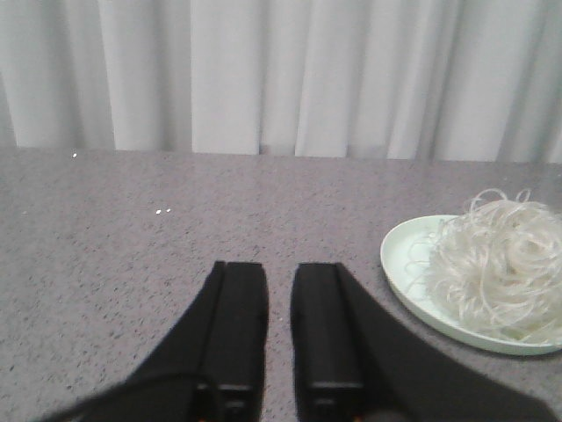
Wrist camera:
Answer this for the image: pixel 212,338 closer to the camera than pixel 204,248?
yes
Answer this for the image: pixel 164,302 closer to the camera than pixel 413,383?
no
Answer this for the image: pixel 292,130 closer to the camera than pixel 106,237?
no
